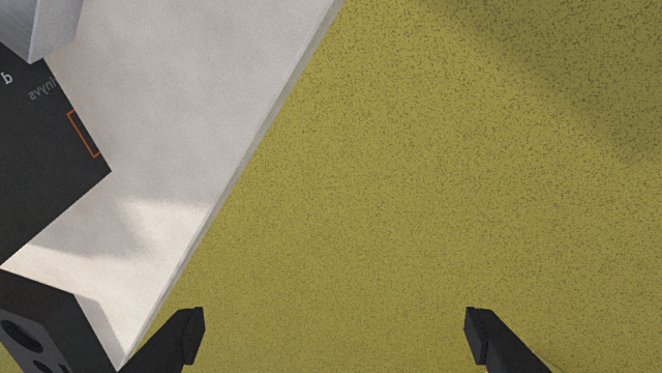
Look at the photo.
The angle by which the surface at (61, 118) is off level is 90 degrees.
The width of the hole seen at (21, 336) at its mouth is 4.1 cm.
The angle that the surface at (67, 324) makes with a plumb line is 0 degrees.
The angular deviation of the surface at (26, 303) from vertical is 0 degrees.
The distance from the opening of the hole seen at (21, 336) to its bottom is 0.9 cm.
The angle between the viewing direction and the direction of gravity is 44 degrees.
